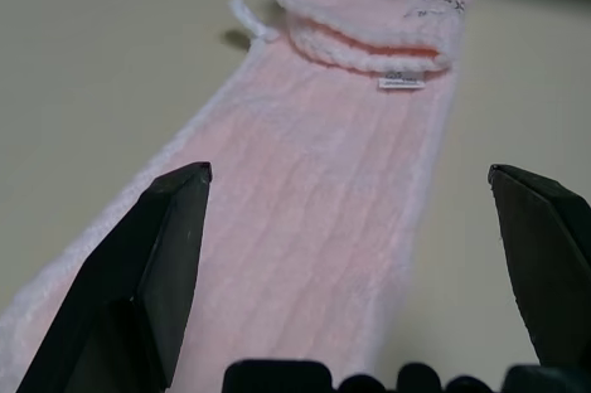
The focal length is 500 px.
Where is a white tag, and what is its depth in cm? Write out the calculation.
Position in the image: (395, 79)
Edge pixels: (378, 80), (424, 80)
Apparent size = 424 - 378 = 46 px
Actual size ~ 2.6 cm
Distance from the camera = focal length * actual size / apparent size = 500 * 2.6 / 46 = 28.3 cm
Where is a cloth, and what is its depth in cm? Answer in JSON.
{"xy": [321, 155], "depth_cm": 23.5}
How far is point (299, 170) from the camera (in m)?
0.23
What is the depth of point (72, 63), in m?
0.32
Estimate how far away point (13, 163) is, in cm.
24.7
